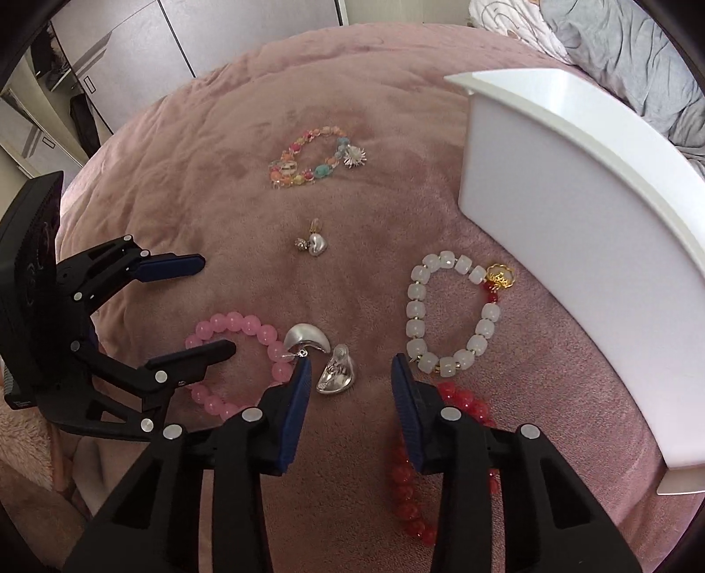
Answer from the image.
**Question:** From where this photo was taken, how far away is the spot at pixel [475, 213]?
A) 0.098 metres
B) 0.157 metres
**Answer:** B

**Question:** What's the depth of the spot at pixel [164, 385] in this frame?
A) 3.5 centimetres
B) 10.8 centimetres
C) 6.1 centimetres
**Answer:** B

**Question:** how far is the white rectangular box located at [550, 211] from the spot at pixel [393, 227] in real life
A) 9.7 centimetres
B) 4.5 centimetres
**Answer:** A

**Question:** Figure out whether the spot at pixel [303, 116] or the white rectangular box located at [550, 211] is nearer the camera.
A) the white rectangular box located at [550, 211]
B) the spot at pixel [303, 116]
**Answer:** A

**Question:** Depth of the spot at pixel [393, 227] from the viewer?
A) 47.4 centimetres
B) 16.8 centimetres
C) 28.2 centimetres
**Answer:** B

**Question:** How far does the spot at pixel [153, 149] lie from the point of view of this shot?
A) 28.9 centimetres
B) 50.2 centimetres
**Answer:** A

